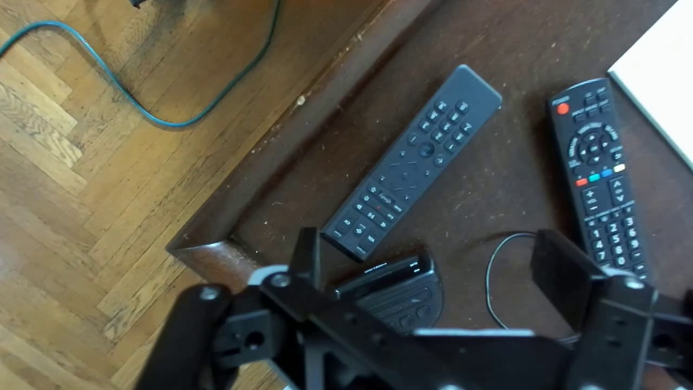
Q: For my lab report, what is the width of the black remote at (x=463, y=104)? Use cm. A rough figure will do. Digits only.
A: 4
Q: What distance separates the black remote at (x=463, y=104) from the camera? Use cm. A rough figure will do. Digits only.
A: 30
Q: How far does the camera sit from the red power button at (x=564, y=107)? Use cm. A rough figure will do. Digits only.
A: 31
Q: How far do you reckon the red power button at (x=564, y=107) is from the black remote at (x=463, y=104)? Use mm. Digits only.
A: 80
